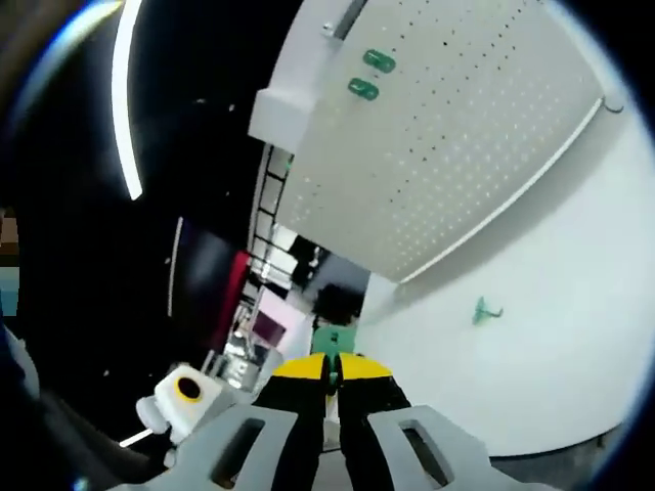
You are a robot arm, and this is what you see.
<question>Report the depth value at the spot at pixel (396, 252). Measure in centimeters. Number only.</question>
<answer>47.9</answer>
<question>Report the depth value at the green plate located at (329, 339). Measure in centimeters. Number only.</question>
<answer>12.5</answer>
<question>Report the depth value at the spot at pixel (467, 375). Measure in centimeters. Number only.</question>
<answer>22.8</answer>
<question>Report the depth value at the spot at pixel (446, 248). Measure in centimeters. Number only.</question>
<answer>42.0</answer>
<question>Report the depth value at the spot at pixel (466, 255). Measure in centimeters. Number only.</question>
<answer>36.4</answer>
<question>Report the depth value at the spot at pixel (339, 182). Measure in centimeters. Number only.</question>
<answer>38.6</answer>
